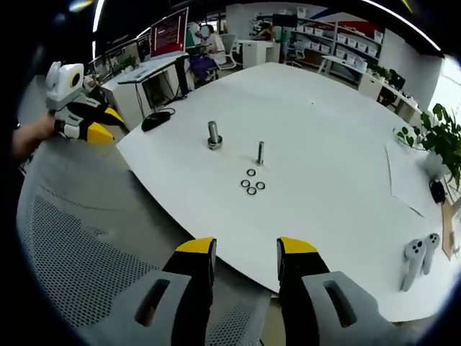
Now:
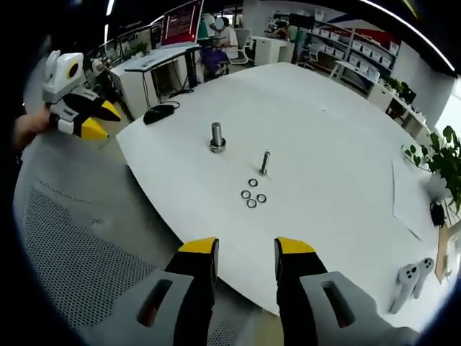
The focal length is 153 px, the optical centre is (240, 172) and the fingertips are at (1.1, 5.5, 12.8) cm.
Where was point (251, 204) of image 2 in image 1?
[251, 191]
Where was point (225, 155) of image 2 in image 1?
[222, 151]
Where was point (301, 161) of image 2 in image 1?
[295, 149]
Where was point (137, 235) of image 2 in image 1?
[144, 235]
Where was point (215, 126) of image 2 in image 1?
[211, 124]
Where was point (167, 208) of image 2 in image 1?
[172, 205]
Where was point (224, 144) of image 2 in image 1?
[221, 141]
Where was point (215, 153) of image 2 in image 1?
[213, 150]
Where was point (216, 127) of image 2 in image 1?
[212, 125]
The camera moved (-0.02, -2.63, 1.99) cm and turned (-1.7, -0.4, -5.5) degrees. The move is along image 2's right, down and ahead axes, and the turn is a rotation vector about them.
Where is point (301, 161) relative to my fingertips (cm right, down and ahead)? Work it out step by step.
Same point in image 1: (295, 149)
Lens distortion: small
Without the rotation = (295, 149) rotated by (1.7, 0.4, 5.5) degrees = (299, 150)
Shift in y = 150 - 161 = -11 px
Pixels from centre = 150 - 172 = -22 px
Depth = (focal length * move down - pixels from centre * move ahead) / shift = (153 * (-2.63) - (-22) * 1.99) / (-11) = (-402.39 - (-43.78)) / (-11) = -358.61 / (-11) = 32.6 cm
Right of the camera ~ 13.7 cm
Down from the camera ~ -2.6 cm
Offset = (right, down, depth) - fingertips = (13.7, -2.6, 32.6) - (1.1, 5.5, 12.8) = (12.6, -8.1, 19.8) cm
Between the fingers? no
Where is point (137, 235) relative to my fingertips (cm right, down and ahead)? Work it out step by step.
Same point in image 1: (144, 235)
Lens distortion: too large to triangulate
Depth by eye ~ 22.3 cm
Right of the camera ~ -19.8 cm
Down from the camera ~ 12.0 cm
Offset = (right, down, depth) - fingertips = (-19.8, 12.0, 22.3) - (1.1, 5.5, 12.8) = (-20.9, 6.5, 9.5) cm
Between the fingers? no
